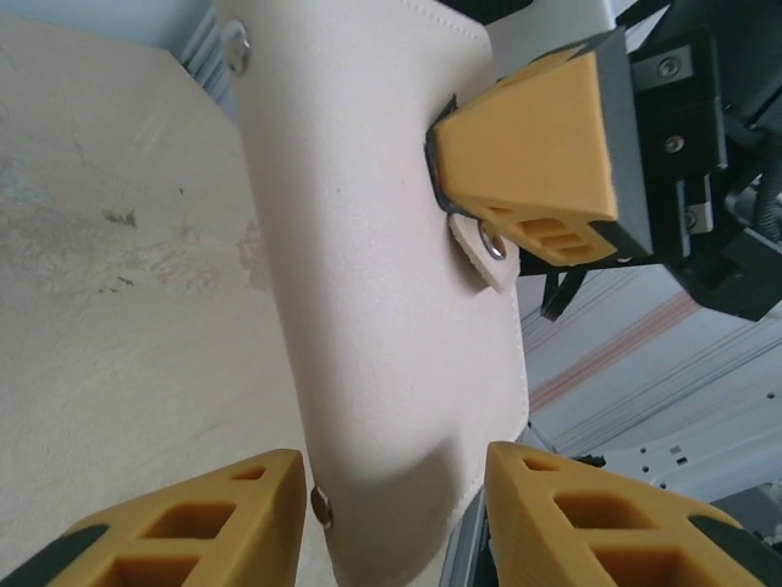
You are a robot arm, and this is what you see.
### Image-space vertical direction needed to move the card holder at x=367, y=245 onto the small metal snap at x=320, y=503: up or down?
down

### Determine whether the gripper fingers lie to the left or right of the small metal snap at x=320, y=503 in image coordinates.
right

